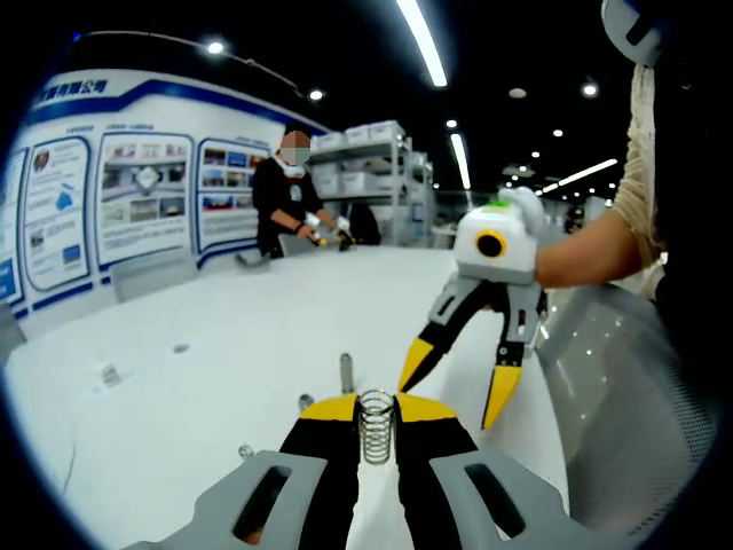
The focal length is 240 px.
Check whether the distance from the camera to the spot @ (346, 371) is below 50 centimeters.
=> yes
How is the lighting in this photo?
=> Bright ceiling lights stand out against a dark ceiling, and the white surface below is brightly lit.
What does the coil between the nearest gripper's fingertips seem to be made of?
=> Shiny metal wire
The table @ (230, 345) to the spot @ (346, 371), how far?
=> 25.6 centimeters
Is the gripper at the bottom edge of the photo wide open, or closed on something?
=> It is closed on a small object held between its yellow tips.
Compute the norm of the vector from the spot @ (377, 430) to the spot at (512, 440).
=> 19.2 centimeters
